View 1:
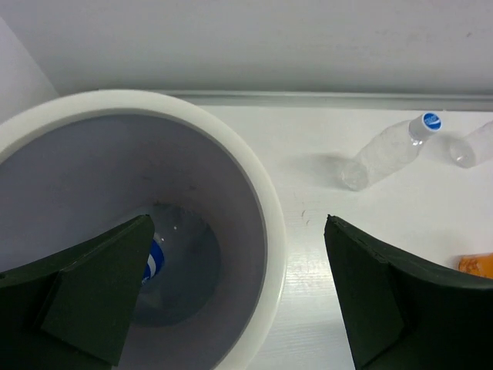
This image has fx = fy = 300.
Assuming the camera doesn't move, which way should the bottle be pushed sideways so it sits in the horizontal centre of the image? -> left
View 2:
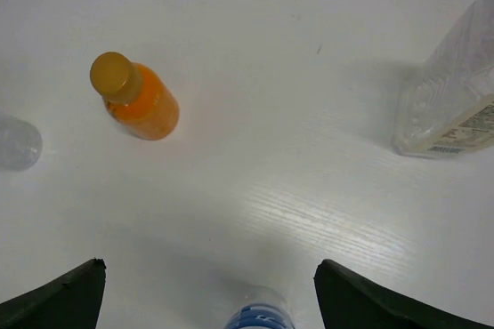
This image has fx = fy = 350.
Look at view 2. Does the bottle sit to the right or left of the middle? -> left
